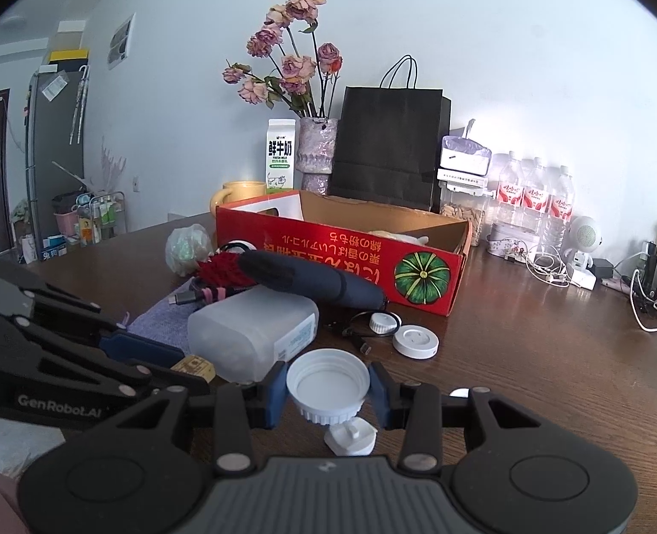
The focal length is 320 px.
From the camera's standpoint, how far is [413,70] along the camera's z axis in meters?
0.677

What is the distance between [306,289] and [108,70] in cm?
251.6

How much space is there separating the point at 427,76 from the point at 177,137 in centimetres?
109.5

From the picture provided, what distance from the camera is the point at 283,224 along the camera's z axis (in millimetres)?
375

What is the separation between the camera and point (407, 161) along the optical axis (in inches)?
26.16

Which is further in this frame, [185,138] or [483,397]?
[185,138]

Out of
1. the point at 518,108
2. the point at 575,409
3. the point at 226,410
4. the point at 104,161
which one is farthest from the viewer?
the point at 104,161

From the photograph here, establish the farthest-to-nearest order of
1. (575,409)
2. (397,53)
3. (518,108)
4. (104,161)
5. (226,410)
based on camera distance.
(104,161) > (397,53) > (518,108) > (575,409) > (226,410)

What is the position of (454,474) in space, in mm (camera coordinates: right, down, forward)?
(24, 39, 47)

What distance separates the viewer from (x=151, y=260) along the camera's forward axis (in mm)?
417

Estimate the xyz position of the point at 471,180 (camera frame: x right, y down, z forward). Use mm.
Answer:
(277, -174, 559)

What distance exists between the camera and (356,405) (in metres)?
0.125

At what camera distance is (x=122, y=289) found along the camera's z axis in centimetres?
32.6

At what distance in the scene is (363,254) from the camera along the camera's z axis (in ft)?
1.121

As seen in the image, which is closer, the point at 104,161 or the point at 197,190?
the point at 197,190

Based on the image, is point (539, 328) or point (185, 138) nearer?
point (539, 328)

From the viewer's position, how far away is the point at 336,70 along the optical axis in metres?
0.576

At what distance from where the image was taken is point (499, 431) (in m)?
0.060

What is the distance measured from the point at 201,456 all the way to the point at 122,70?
2.290 m

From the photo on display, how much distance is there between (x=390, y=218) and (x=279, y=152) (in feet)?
1.254

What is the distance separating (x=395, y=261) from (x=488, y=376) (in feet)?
0.497

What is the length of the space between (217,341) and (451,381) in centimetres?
17.8

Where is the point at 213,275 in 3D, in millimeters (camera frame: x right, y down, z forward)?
(-115, 8, 303)
